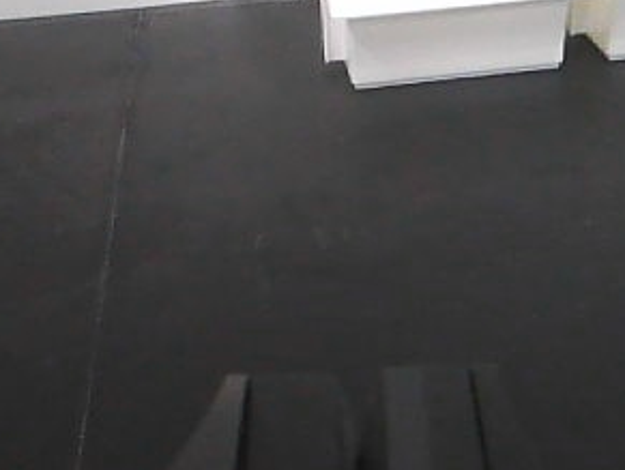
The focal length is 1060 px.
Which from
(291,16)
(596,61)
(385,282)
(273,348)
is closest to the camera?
(273,348)

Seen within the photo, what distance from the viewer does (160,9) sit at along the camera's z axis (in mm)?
800

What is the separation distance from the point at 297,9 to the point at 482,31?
0.197 meters

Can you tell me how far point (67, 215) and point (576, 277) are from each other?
0.821ft

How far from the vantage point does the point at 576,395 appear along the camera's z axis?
1.251 feet

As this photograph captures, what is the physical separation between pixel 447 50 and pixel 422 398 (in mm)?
540

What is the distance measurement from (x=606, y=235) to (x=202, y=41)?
35.7 cm

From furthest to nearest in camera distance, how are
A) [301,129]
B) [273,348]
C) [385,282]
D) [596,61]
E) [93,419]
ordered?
[596,61] > [301,129] > [385,282] > [273,348] > [93,419]

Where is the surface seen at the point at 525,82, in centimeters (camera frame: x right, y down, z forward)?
(12.7, -9.1, 62.4)

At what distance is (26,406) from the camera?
1.326 feet

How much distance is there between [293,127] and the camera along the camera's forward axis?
59.8 cm

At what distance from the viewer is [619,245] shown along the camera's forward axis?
464 mm

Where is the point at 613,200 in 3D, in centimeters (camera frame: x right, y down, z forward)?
(14.3, -1.6, 49.7)

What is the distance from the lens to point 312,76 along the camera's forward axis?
2.172 feet

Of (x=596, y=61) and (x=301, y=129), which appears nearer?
(x=301, y=129)

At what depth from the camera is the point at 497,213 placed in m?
0.497

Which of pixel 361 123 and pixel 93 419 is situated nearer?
pixel 93 419

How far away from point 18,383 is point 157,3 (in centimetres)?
46.1

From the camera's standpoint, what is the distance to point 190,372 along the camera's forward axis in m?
0.414

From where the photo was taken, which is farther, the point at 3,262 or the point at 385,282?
the point at 3,262

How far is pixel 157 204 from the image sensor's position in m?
0.532

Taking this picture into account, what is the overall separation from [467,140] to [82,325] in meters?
0.231

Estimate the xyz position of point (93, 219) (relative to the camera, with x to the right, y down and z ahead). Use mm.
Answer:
(-107, -8, 525)
